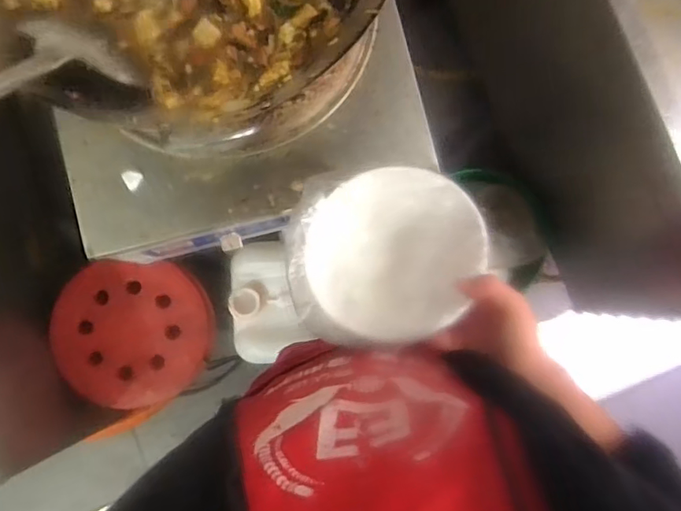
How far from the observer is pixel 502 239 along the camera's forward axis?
1.00 metres

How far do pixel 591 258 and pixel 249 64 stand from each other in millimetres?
733

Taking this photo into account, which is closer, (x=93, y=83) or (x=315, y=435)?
(x=315, y=435)

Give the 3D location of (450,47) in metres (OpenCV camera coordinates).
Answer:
(0.280, -0.527, 1.343)

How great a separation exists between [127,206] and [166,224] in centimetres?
5.5

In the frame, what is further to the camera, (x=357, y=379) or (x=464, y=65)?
(x=464, y=65)

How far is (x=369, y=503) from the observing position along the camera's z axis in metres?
0.27

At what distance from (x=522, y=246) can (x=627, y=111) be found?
1.097ft

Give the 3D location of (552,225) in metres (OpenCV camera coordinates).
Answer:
(0.457, -0.064, 1.120)

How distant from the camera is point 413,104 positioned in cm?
73.3

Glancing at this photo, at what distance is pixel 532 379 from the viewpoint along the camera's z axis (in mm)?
452

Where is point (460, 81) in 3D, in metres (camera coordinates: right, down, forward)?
(0.287, -0.416, 1.263)

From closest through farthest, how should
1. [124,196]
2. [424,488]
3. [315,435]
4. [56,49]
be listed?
[424,488], [315,435], [56,49], [124,196]

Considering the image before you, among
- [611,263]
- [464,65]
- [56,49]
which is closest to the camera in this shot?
[56,49]

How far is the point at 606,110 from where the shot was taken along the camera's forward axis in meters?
0.79

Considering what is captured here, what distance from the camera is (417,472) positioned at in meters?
0.28

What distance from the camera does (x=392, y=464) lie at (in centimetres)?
29.0

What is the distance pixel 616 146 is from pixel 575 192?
0.20 m

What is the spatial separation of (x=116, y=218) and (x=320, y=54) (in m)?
0.35

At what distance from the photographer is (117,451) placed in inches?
57.53

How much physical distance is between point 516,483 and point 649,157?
2.023ft

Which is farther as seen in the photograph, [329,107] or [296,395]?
[329,107]

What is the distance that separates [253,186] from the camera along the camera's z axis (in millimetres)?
748
